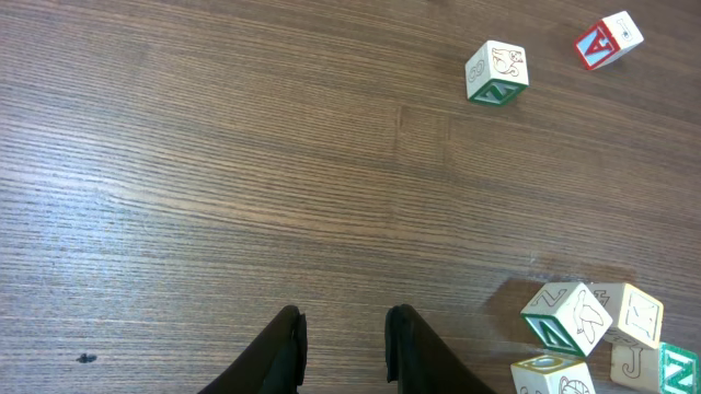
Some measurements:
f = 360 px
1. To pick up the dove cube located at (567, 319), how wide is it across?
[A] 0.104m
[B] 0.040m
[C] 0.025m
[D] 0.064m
[B] 0.040m
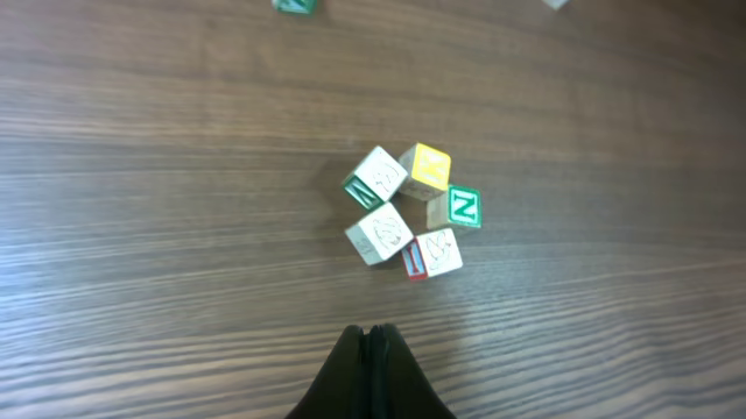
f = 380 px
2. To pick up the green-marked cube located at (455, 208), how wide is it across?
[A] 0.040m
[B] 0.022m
[A] 0.040m
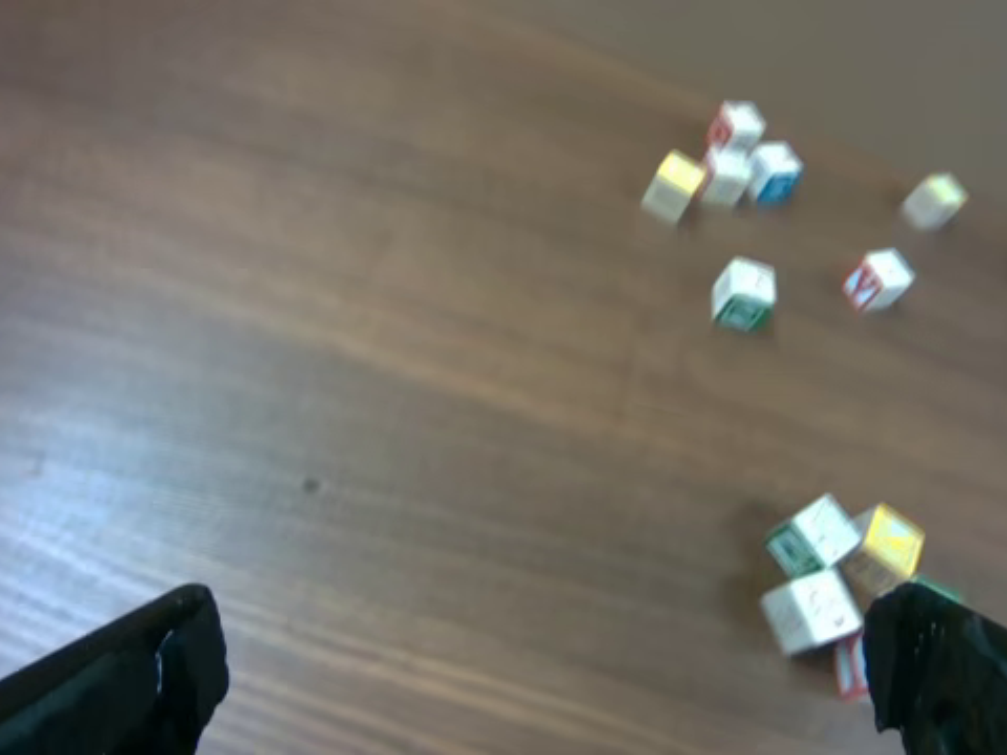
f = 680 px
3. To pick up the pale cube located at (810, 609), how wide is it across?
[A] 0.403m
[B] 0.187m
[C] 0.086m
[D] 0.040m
[D] 0.040m
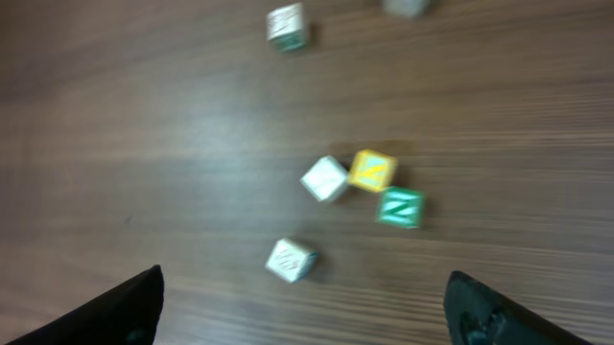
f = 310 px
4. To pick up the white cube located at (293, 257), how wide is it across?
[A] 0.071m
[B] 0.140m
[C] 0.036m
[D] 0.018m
[C] 0.036m
